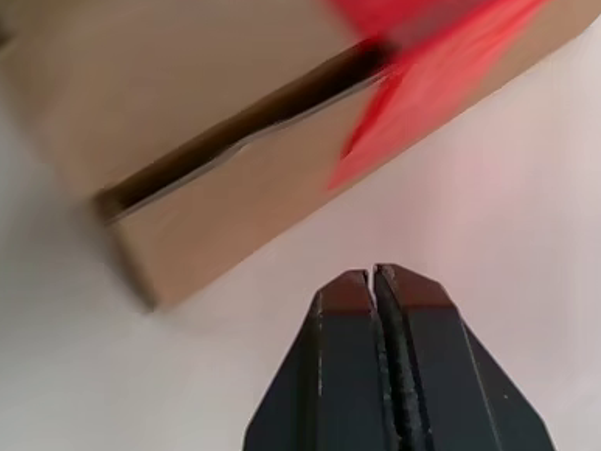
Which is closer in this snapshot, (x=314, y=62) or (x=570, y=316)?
(x=314, y=62)

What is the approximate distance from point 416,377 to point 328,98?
0.188 ft

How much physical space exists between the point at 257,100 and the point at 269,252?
0.050 metres

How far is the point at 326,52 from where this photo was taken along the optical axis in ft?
0.340

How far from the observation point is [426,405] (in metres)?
0.061

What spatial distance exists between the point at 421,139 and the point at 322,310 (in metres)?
0.094

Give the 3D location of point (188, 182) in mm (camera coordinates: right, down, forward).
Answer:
(-17, -6, 95)

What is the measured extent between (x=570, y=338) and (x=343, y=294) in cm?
8.7

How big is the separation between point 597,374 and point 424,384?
9.7cm

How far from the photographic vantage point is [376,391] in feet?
0.208

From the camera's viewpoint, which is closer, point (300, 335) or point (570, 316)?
point (300, 335)

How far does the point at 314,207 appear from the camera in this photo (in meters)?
0.143

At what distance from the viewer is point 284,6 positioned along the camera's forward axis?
10.7cm

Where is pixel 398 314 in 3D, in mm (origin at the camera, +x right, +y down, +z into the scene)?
(12, 11, 73)

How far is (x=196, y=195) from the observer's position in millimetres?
101

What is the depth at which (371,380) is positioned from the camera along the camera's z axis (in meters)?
0.065

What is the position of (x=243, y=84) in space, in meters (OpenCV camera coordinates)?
(-0.009, -0.023, 0.100)

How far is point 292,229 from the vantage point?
0.475 feet

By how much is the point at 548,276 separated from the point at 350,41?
0.081 metres

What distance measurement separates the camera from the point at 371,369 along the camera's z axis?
0.066m
